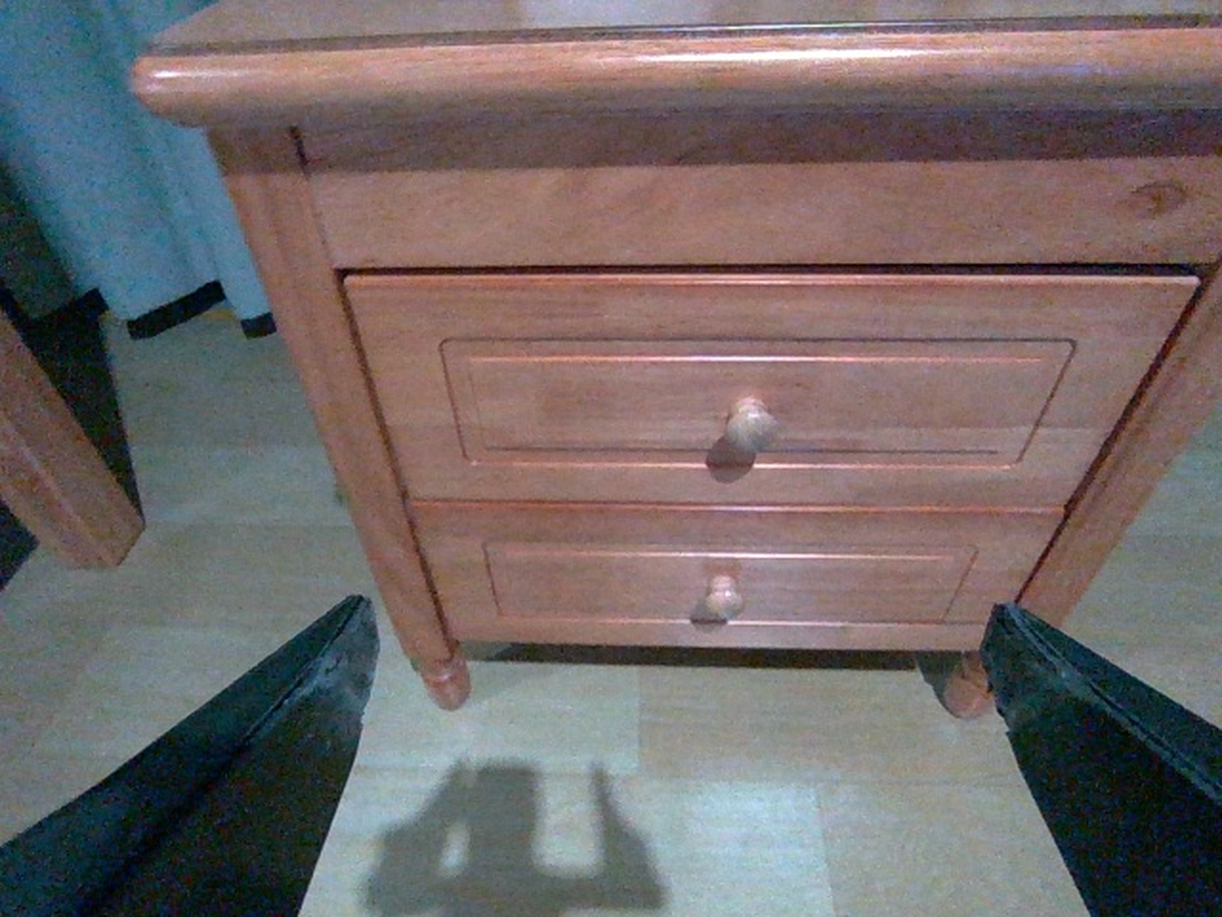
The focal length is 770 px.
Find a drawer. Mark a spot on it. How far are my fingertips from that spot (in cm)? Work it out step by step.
Where the fingertips would meet: at (677, 630), depth ≈ 10.2 cm
Drawer: at (604, 386), depth ≈ 36.5 cm
Forward = object depth - fingertip depth = 36.5 - 10.2 = 26.3 cm
Right of the fingertips ≈ -1.2 cm
Down from the fingertips ≈ -6.1 cm
Straight-line distance = sqrt(forward^2 + right^2 + down^2) = sqrt(26.3^2 + (-1.2)^2 + (-6.1)^2) = 27.0 cm
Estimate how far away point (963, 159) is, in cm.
27.7
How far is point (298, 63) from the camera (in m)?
0.26
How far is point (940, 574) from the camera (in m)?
0.46
